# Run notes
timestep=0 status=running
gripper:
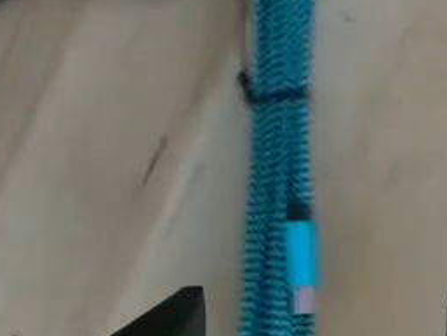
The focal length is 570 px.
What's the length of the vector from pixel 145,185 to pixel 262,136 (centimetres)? 3.7
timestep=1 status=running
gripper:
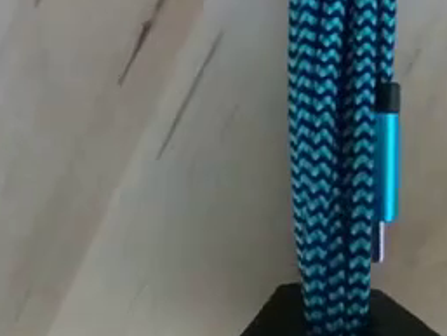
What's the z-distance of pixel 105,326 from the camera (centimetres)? 11.0
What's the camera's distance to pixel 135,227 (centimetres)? 10.9
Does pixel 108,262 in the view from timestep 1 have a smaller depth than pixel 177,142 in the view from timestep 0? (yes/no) Yes
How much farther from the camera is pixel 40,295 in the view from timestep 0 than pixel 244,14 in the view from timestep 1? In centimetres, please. 5.9
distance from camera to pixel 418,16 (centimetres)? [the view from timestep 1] 10.4
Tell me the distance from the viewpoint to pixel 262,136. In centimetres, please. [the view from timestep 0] 15.7
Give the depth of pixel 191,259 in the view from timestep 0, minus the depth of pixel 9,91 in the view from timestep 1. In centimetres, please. 5.2
